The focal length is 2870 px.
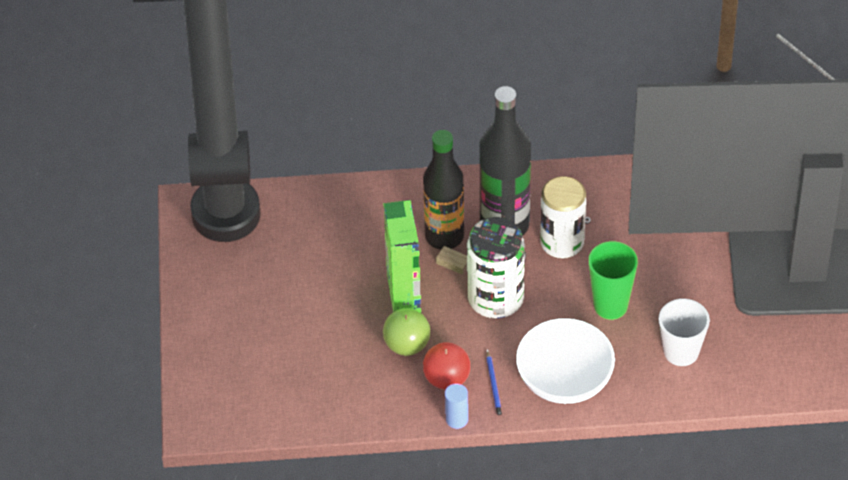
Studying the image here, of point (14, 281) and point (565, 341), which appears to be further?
point (14, 281)

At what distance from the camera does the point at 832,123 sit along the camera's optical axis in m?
4.013

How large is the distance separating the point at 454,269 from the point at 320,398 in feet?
0.987

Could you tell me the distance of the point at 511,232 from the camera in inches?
163.61

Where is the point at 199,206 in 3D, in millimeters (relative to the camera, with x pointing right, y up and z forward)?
(-340, 51, 4341)

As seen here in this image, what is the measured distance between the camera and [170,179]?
206.88 inches

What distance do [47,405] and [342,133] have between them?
0.781 meters

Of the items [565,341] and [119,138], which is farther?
[119,138]

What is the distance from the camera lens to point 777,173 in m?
4.101

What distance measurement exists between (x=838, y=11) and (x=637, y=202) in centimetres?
146.0

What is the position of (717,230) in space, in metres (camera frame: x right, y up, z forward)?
(0.431, 0.014, 4.205)

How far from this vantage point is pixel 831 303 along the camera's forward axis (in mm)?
4240

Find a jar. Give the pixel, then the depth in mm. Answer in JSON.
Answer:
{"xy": [495, 267], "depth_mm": 4142}

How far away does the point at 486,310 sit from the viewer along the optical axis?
4.230m

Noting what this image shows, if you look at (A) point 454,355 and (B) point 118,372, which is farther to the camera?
(B) point 118,372

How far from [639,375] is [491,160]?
1.249 ft

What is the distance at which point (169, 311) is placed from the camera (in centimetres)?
426.6

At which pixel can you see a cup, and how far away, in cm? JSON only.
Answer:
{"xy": [683, 330], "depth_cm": 420.4}

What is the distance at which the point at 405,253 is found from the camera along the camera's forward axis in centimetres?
412.4
